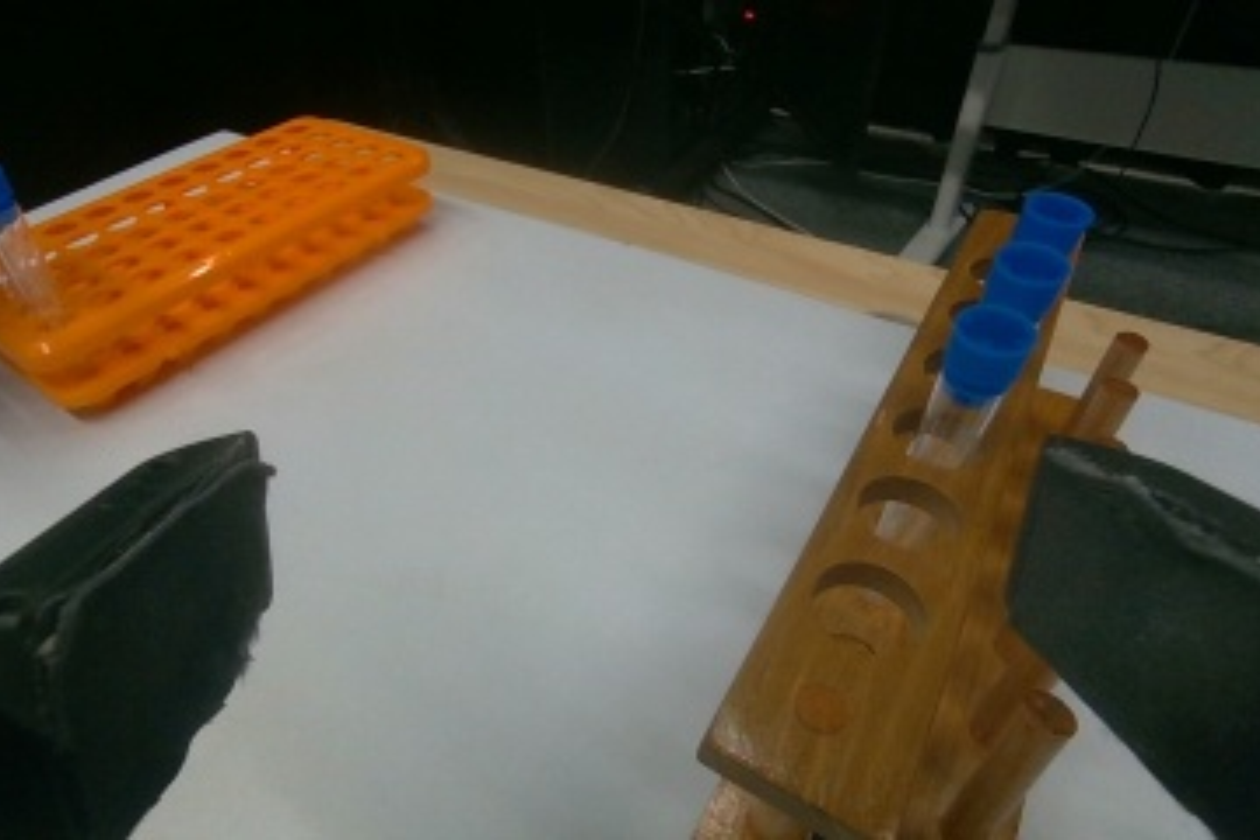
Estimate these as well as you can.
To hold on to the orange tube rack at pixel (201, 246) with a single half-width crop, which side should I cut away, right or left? right
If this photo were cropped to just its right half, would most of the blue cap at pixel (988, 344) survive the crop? yes
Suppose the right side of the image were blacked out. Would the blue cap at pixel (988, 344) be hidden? yes
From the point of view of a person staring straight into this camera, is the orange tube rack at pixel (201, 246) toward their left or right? right
